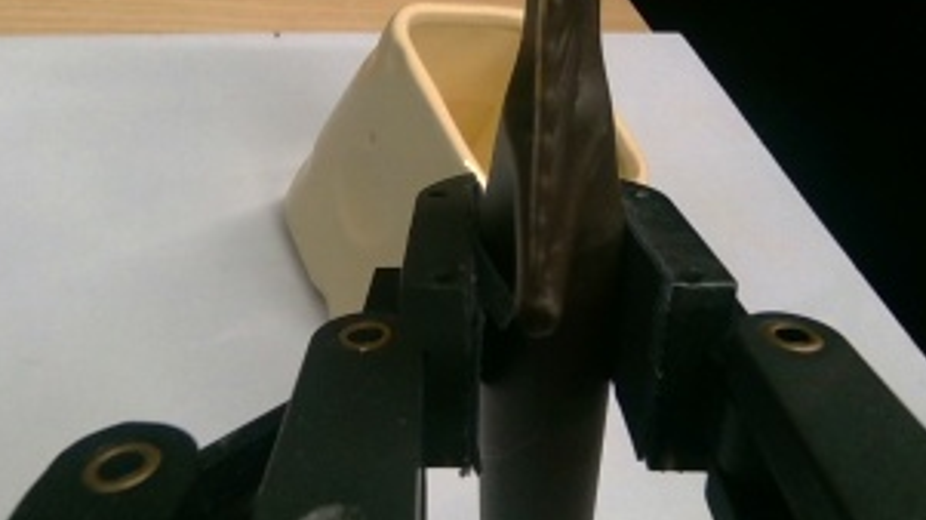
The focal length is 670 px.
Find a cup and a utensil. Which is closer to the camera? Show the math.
Cup: pixel (432, 133), depth ≈ 19.2 cm
Utensil: pixel (555, 164), depth ≈ 8.1 cm
Depths: 8.1 < 19.2
Closer: utensil
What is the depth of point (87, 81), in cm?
26.4
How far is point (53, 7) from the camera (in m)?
0.297
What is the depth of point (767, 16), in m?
1.191
